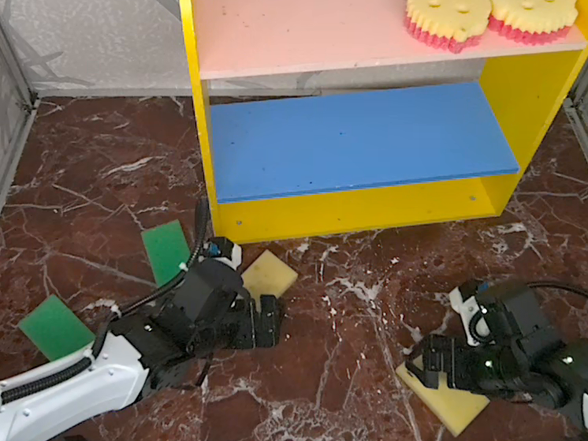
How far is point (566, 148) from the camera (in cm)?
115.9
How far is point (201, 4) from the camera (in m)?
0.780
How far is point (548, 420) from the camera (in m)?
0.830
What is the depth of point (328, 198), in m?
0.937
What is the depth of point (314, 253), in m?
0.999
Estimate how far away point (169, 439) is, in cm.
80.8
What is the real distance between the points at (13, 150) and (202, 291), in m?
0.737
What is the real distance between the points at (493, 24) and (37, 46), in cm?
88.3
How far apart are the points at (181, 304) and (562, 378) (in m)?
0.412
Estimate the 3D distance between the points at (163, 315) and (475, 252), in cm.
57.9
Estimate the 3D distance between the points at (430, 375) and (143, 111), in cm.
75.8
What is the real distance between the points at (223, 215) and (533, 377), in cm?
55.3
